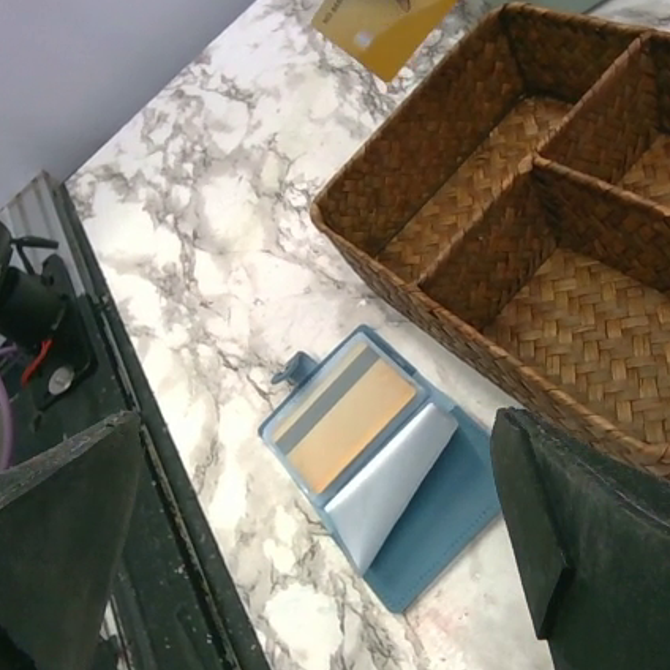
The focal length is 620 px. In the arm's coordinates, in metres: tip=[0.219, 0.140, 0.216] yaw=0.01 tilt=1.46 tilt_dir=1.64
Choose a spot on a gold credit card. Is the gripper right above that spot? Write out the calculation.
Gold credit card: pixel (378, 26)
Spot straight below the gripper: (521, 586)
Error right in the picture ≈ 0.005 m, after correcting for the viewing angle (in raw pixels, the point is left of the landing spot)
Error up in the picture ≈ 0.243 m
Picture right, in the arm's axes = (cos(yaw), sin(yaw)) = (cos(0.01), sin(0.01)) = (1.000, 0.010)
Picture up, in the arm's axes = (-sin(yaw), cos(yaw)) = (-0.010, 1.000)
Move = error right · picture right + error up · picture up = 0.005 · (1.000, 0.010) + 0.243 · (-0.010, 1.000) = (0.003, 0.243) m
Goal = tip + move = (0.219, 0.140) + (0.003, 0.243) = (0.222, 0.383) m
Distance to move = √(0.003² + 0.243²) = 0.243 m
Lined up (within 0.02 m)? 0.243 ≥ 0.02, so no
